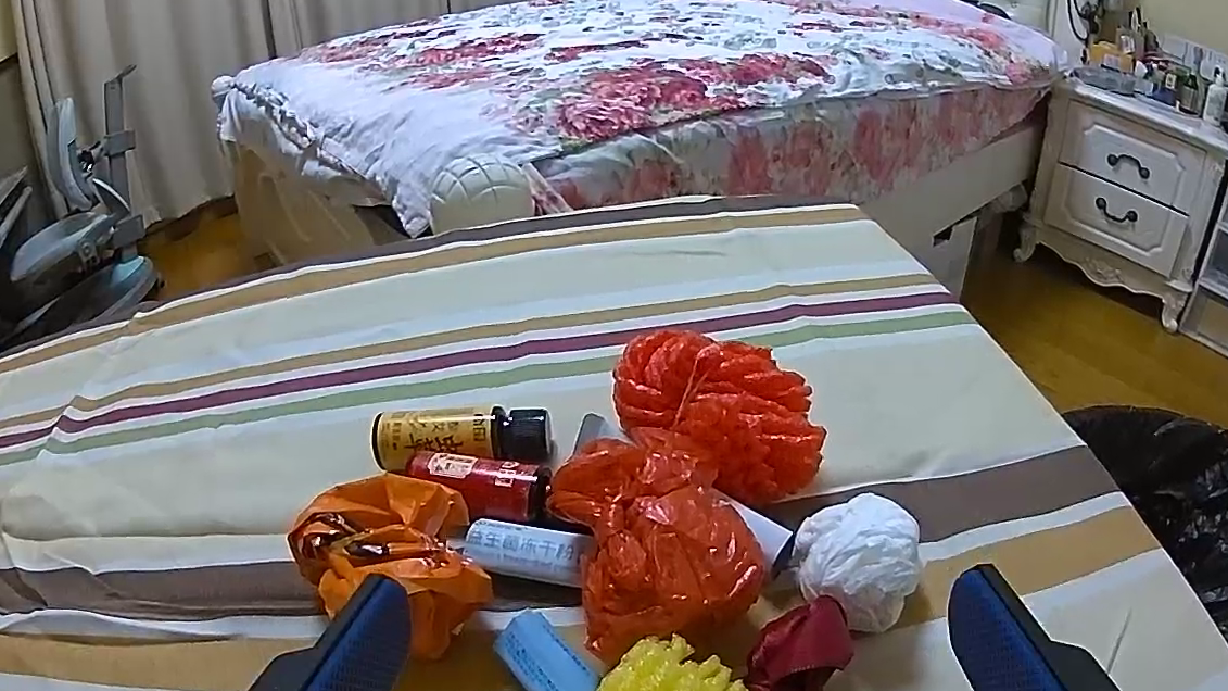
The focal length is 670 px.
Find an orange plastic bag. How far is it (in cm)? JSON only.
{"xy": [678, 560], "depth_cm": 17.0}
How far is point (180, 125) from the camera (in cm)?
193.7
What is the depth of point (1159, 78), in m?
1.380
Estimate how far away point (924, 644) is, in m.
0.191
